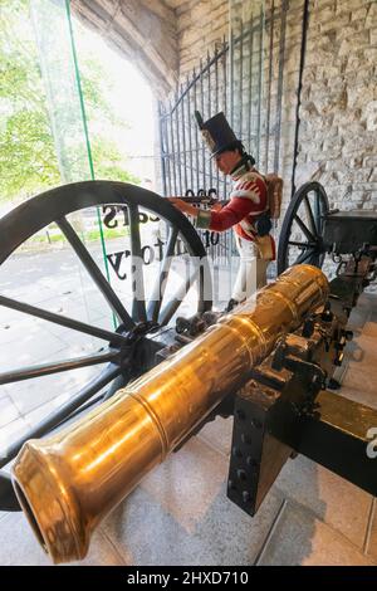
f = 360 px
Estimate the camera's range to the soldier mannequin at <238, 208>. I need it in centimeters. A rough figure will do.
217 centimeters.

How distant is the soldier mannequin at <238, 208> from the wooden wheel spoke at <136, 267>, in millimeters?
792 millimeters.

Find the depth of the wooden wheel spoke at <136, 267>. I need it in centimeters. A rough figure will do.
175 centimeters.

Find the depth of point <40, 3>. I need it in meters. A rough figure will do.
1.80 meters.

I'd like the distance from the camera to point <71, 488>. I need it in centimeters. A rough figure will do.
71 centimeters.

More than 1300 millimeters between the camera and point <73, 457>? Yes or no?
No.

